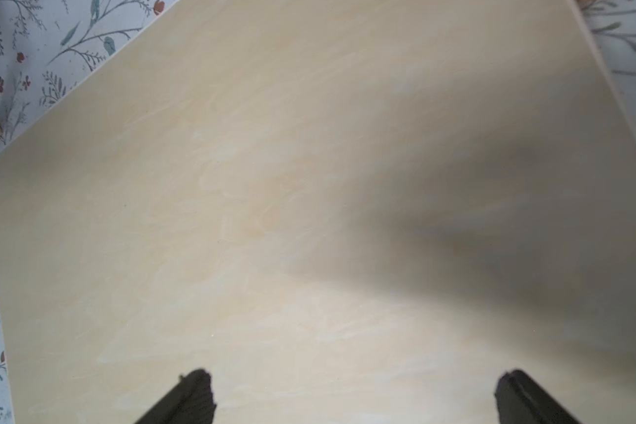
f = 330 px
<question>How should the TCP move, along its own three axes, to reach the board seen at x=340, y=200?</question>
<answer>left 0.4 inches, up 0.5 inches and forward 3.5 inches</answer>
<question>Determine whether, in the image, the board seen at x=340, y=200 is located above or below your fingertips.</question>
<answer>above</answer>
